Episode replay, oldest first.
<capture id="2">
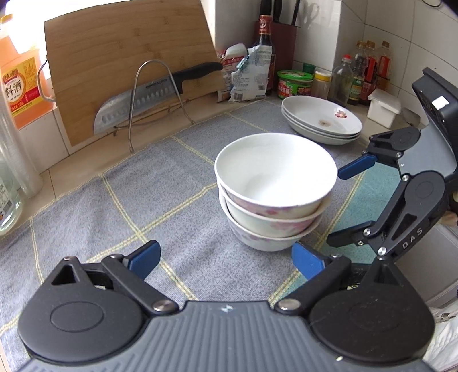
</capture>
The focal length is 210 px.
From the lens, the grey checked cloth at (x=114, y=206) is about 26 cm away.
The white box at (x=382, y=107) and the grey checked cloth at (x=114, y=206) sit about 70 cm from each other.
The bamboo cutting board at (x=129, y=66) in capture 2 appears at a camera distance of 30 cm.
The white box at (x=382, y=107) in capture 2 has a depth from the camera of 47 cm.
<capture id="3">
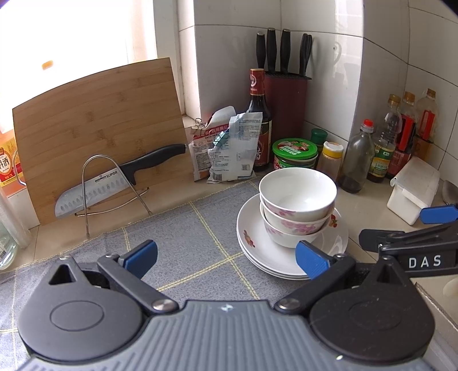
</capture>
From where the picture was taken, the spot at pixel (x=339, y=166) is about 43 cm away.
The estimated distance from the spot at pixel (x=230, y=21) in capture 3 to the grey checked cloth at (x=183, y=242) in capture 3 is 49 cm.
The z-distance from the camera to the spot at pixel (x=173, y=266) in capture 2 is 21 cm.
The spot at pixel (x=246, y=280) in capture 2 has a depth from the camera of 20 cm.
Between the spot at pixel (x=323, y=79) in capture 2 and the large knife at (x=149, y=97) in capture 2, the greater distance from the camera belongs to the spot at pixel (x=323, y=79) in capture 2.
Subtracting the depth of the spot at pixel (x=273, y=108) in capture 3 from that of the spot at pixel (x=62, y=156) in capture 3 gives -15 cm.
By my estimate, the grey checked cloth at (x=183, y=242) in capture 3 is 35 cm from the camera.
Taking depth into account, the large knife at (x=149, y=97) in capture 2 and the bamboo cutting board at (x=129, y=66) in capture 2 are 7 cm apart.
